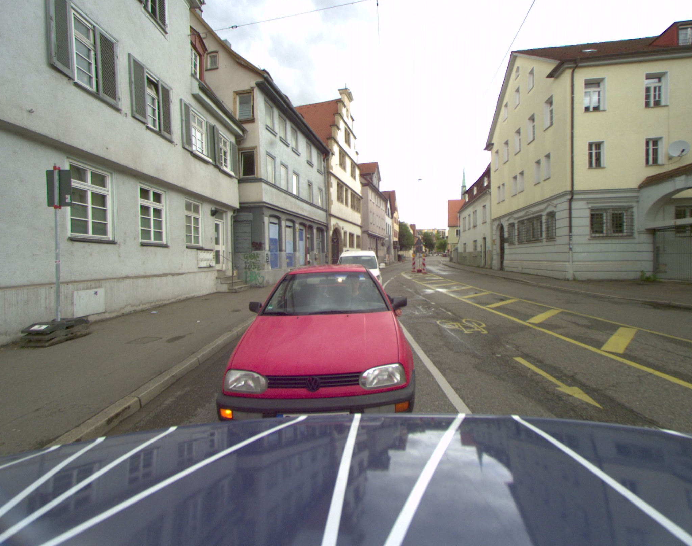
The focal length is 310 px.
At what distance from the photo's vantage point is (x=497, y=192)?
25.0m

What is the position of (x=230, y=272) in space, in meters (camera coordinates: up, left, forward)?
(0.06, 4.99, 13.63)

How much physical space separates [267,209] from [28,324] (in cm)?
1004

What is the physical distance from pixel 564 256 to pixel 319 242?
50.3ft

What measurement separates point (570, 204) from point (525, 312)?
1037cm

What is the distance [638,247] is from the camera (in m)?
14.5

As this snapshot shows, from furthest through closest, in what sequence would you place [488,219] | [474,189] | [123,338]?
[474,189]
[488,219]
[123,338]

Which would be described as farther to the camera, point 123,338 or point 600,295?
point 600,295

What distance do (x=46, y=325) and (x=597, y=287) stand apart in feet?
59.5

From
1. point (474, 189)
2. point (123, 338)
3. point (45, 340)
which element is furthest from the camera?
point (474, 189)

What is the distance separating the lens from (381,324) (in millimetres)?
3382

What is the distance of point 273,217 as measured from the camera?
1522cm

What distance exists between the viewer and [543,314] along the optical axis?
8.07m

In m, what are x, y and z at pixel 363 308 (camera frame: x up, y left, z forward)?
(-0.48, -0.25, 4.22)

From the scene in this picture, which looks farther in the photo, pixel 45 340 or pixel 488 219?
pixel 488 219

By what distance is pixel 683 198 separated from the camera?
13887 mm

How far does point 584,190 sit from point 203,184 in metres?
17.3

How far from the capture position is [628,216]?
580 inches

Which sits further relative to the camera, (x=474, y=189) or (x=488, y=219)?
(x=474, y=189)

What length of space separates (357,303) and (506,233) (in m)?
23.1

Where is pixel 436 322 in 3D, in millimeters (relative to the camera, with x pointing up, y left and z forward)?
(-1184, -2181, 7359)

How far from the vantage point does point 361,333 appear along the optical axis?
3.08m

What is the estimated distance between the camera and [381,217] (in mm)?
44083
